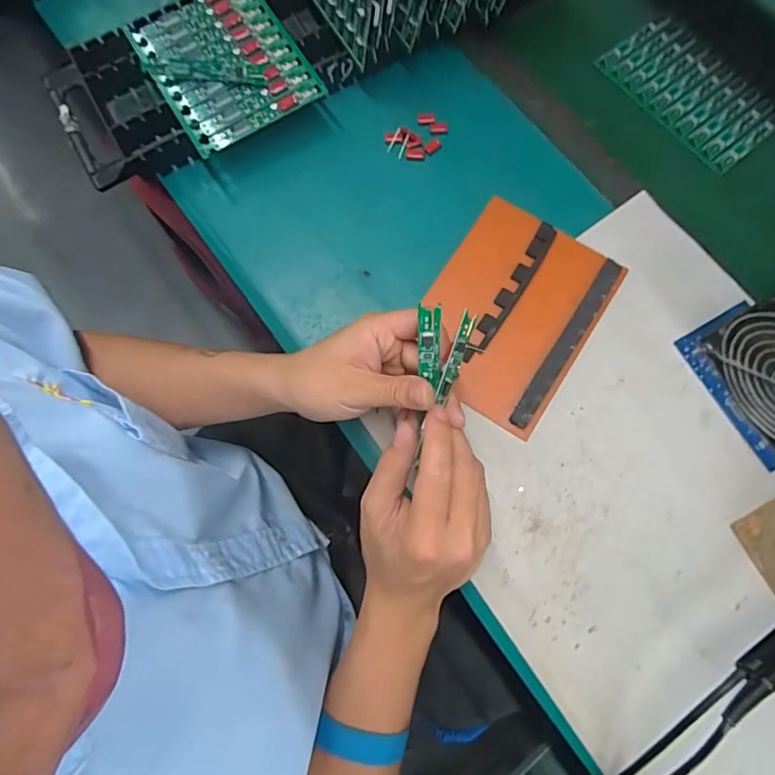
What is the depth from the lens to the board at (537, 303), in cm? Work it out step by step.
Edge pixels: (564, 232), (463, 403)
True size across the line of sight ≈ 16.5 cm
Size in the image = sqrt((564 - 463)^2 + (403 - 232)^2) = 199 px
Focal length ≈ 510 px
Distance = focal length * true size / size in the image = 510 * 16.5 / 199 = 42.3 cm
